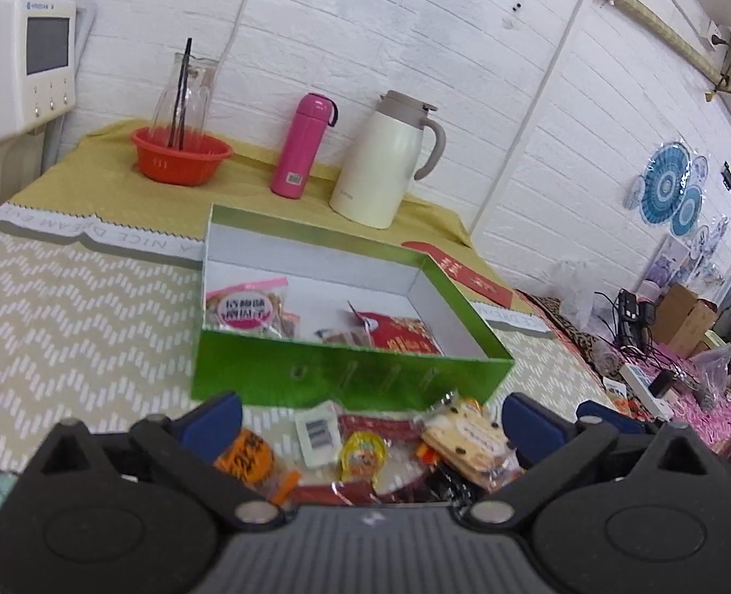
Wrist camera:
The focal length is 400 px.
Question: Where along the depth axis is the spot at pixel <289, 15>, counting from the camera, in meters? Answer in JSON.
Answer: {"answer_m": 0.603}

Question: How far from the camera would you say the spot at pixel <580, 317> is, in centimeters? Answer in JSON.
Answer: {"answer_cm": 96.9}

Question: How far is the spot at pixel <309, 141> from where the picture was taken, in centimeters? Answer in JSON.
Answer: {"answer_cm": 68.5}

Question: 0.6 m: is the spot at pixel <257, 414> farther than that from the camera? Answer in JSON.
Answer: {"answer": false}

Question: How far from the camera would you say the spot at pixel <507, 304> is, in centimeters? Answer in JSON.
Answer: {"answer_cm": 67.7}

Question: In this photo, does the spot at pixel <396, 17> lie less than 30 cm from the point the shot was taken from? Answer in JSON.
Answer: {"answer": false}

